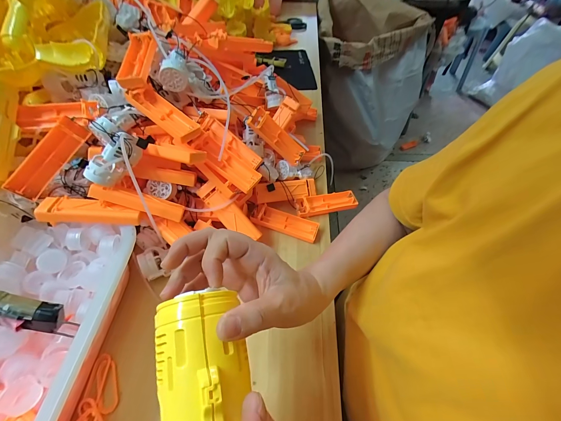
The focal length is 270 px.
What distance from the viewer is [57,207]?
1.022 feet

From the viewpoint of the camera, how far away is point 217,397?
151 mm

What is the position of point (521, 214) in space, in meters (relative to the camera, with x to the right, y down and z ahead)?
(0.157, 0.003, 0.173)

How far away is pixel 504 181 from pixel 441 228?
56 mm

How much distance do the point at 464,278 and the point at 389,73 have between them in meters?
1.17

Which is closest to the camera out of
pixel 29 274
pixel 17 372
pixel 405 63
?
pixel 17 372

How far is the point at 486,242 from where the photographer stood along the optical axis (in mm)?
187

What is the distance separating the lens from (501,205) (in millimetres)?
186

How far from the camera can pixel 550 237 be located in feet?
0.52

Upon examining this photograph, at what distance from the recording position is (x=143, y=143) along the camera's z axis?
322 mm

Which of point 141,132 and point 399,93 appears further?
point 399,93

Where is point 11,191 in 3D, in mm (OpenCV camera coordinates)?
(-316, -22, 313)

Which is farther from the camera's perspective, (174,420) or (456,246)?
(456,246)

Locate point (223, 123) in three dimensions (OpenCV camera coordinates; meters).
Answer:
(-0.084, -0.128, 0.390)

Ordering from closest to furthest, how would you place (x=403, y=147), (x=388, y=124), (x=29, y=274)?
(x=29, y=274) → (x=388, y=124) → (x=403, y=147)

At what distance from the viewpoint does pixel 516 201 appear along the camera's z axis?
17.9 cm

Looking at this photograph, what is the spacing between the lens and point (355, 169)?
1.45m

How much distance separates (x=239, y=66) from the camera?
1.512 ft

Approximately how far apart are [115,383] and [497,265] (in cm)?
39.4

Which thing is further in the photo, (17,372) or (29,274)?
(29,274)

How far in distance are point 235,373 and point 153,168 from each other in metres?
0.29

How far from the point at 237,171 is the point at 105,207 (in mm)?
169

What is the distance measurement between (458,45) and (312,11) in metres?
0.75
